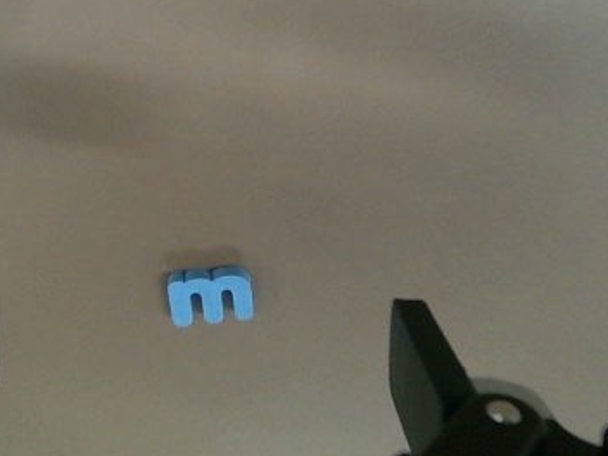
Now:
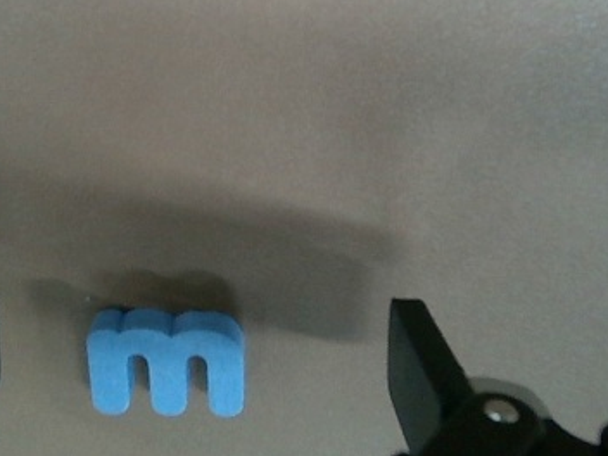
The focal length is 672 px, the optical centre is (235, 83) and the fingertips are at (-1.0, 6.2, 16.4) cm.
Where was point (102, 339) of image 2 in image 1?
[176, 287]
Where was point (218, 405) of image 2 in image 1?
[240, 314]
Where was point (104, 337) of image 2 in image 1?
[176, 285]
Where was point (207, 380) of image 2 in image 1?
[233, 301]
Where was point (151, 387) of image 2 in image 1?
[203, 309]
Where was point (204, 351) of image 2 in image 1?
[230, 286]
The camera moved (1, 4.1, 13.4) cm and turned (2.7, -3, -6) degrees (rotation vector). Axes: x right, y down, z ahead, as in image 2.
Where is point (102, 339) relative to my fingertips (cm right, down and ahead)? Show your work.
In image 1: (176, 287)
Lens distortion: small
Without the rotation = (176, 287) rotated by (-2.7, 3, 6) degrees = (188, 316)
Disparity in x = 188 - 102 = 86 px
Pixels from centre = 188 - 235 = -47 px
Depth = (focal length * move right - pixels from centre * move ahead) / disparity = (672 * 1 - (-47) * 13.4) / 86 = (672 - (-629.8)) / 86 = 1301.8 / 86 = 15.1 cm
Right of the camera = (x - centre x) * depth / focal length = (102 - 235) * 15.1 / 672 = -3.0 cm
Down from the camera = (y - centre y) * depth / focal length = (339 - 83) * 15.1 / 672 = 5.8 cm
Offset = (right, down, depth) - fingertips = (-3.0, 5.8, 15.1) - (-1.0, 6.2, 16.4) = (-2.0, -0.4, -1.3) cm
Would the fingertips close on that exact spot? yes
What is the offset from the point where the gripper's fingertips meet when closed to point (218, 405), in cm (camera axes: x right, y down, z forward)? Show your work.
In image 1: (240, 314)
Lens distortion: small
Without the rotation = (240, 314) rotated by (-2.7, 3, 6) degrees = (249, 351)
Disparity in y = 351 - 405 = -54 px
Pixels from centre = 351 - 83 = 268 px
Depth = (focal length * move down - pixels from centre * move ahead) / disparity = (672 * 4.1 - 268 * 13.4) / (-54) = (2755.2 - 3591.2) / (-54) = -836 / (-54) = 15.5 cm
Right of the camera = (x - centre x) * depth / focal length = (218 - 235) * 15.5 / 672 = -0.4 cm
Down from the camera = (y - centre y) * depth / focal length = (405 - 83) * 15.5 / 672 = 7.4 cm
Offset = (right, down, depth) - fingertips = (-0.4, 7.4, 15.5) - (-1.0, 6.2, 16.4) = (0.6, 1.2, -0.9) cm
Would the fingertips close on that exact spot? maybe
